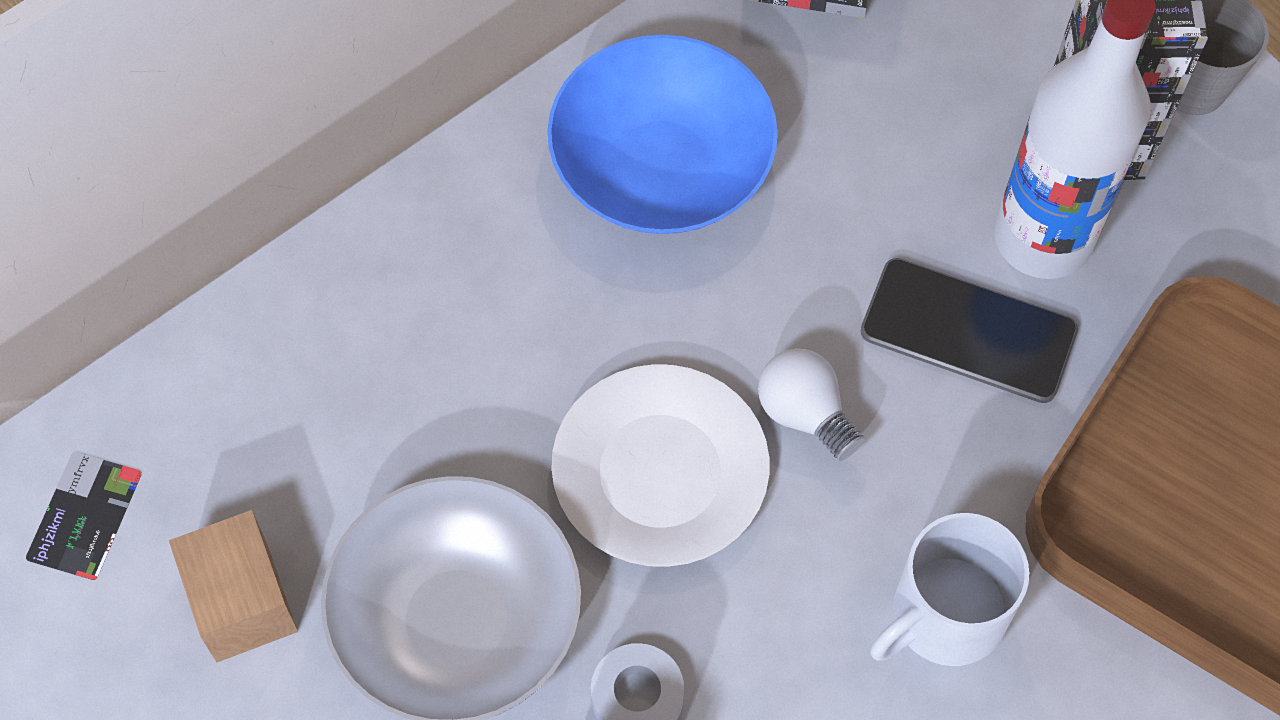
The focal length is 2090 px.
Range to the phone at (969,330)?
around 153 centimetres

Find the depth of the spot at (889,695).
around 142 centimetres

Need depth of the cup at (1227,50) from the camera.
around 161 centimetres

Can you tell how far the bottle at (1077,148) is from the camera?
around 139 centimetres

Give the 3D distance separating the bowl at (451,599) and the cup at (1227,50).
around 73 centimetres

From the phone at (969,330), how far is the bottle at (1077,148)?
around 19 centimetres

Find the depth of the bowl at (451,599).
around 145 centimetres

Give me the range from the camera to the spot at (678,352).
around 153 centimetres

